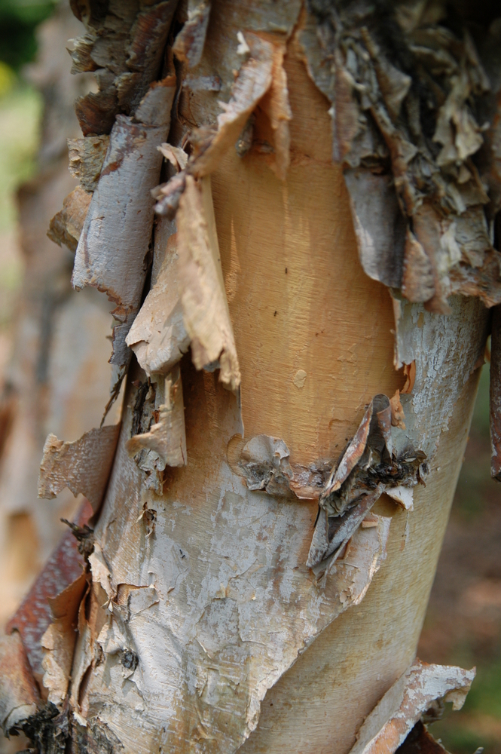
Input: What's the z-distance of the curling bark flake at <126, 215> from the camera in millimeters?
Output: 380 millimeters
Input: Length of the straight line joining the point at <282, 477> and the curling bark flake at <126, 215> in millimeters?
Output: 117 millimeters
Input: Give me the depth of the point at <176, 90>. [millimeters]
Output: 365 millimeters
